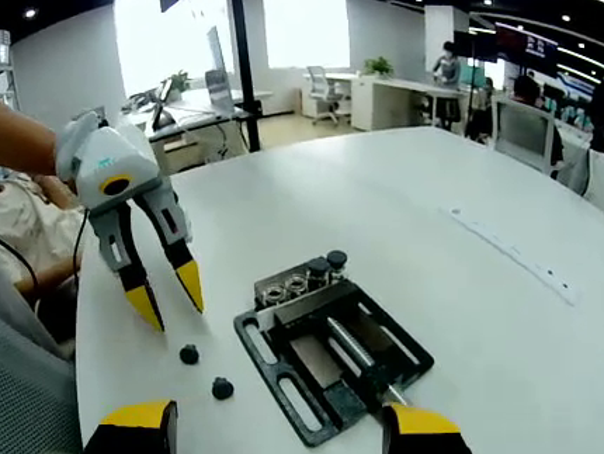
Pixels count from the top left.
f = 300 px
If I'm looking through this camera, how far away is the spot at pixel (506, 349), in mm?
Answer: About 244 millimetres from the camera.
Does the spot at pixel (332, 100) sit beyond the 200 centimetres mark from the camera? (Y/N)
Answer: Y.
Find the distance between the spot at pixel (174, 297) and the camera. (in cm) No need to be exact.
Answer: Maybe 32 centimetres.
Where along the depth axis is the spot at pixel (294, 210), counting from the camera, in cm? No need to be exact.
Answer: It's roughly 49 centimetres from the lens.
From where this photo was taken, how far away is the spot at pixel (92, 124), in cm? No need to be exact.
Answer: The camera is 19 centimetres from the spot at pixel (92, 124).
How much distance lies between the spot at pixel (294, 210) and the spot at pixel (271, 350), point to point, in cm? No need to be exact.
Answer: 27 centimetres
